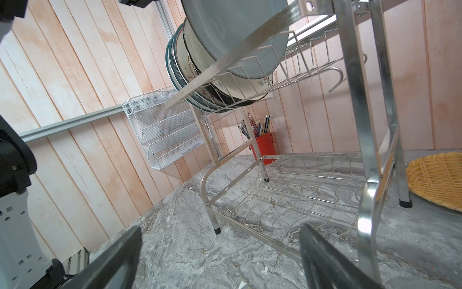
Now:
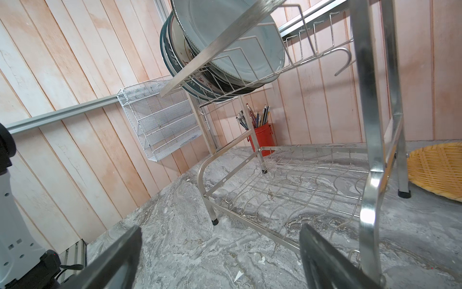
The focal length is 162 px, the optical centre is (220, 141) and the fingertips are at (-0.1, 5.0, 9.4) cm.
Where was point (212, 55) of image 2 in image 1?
[215, 73]
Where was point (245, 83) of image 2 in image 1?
[245, 97]
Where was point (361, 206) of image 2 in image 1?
[358, 216]
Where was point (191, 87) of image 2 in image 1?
[194, 100]
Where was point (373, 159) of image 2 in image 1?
[369, 170]
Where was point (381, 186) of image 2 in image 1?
[377, 196]
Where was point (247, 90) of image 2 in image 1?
[248, 102]
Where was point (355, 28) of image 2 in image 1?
[344, 46]
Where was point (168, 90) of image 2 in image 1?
[173, 103]
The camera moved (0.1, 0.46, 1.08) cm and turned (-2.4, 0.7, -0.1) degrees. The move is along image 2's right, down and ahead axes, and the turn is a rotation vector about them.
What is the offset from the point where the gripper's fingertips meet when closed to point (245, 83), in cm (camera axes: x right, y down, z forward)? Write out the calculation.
In image 1: (245, 97)
Lens distortion: small
Without the rotation = (245, 97) rotated by (2.4, -0.7, 0.1) degrees = (243, 90)
Shift in y = 90 - 83 = 7 px, too small to triangulate
Estimated depth ≈ 26.1 cm
Right of the camera ≈ 4.1 cm
Down from the camera ≈ -8.7 cm
Offset = (right, down, depth) - fingertips = (4.1, -8.7, 26.1) - (-0.1, 5.0, 9.4) = (4.2, -13.7, 16.7) cm
Between the fingers? no
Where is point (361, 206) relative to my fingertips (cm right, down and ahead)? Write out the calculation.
In image 1: (358, 216)
Lens distortion: small
Without the rotation = (358, 216) rotated by (2.4, -0.7, 0.1) degrees = (352, 207)
Shift in x = 352 - 361 = -9 px, too small to triangulate
Estimated depth ≈ 15.5 cm
Right of the camera ≈ 13.7 cm
Down from the camera ≈ 5.9 cm
Offset = (right, down, depth) - fingertips = (13.7, 5.9, 15.5) - (-0.1, 5.0, 9.4) = (13.8, 0.9, 6.1) cm
Between the fingers? no
